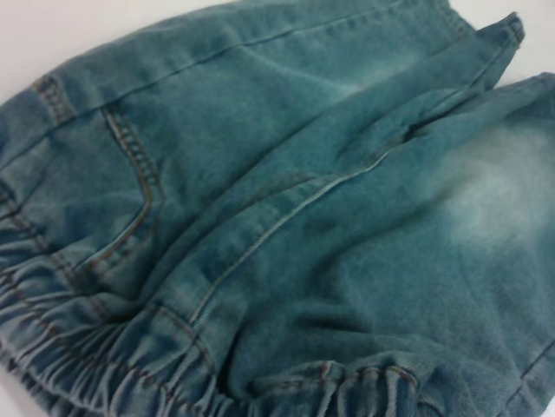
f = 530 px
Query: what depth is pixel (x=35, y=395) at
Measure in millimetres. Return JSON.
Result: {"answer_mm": 215}
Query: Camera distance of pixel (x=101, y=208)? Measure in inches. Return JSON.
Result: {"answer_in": 10.0}
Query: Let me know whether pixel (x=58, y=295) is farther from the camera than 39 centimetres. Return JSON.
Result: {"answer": false}
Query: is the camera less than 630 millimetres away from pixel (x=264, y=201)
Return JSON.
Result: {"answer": true}
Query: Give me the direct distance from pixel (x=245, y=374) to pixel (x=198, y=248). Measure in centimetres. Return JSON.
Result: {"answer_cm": 6.4}
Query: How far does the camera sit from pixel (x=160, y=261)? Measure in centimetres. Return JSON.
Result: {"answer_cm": 25.8}
